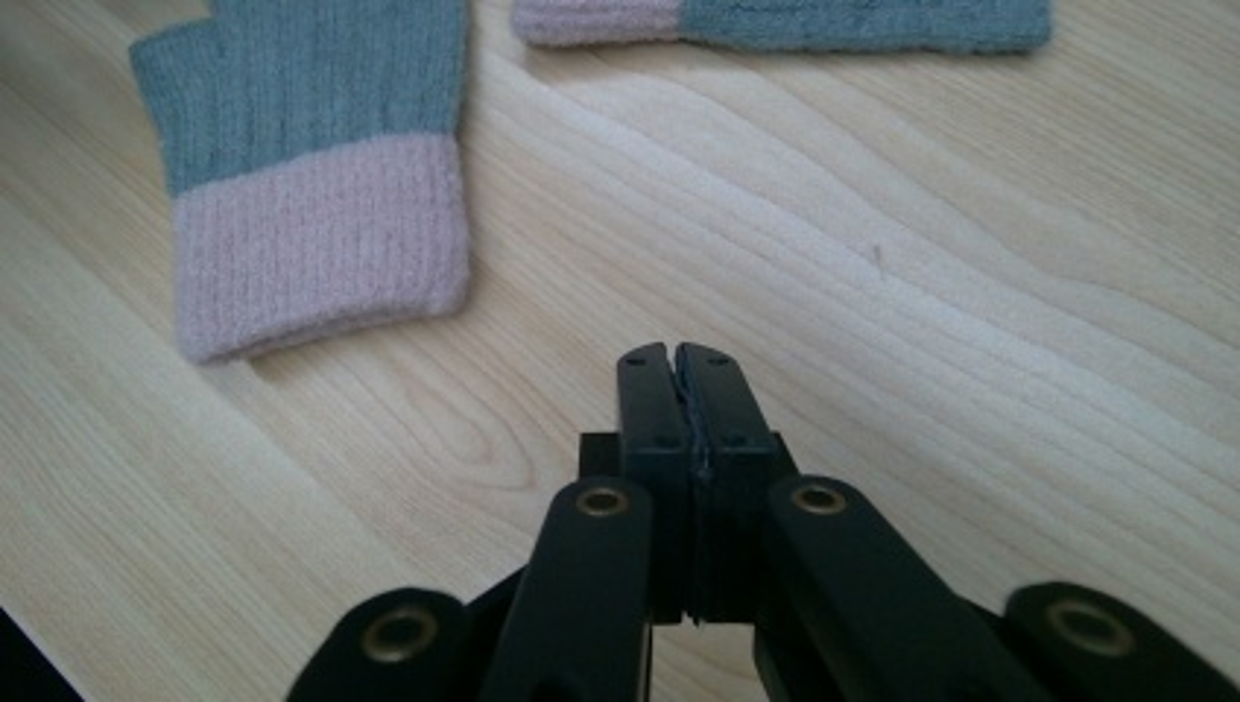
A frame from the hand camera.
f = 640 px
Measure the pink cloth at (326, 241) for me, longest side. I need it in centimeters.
Roughly 7.9 cm.
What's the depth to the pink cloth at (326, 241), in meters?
Roughly 0.171 m.
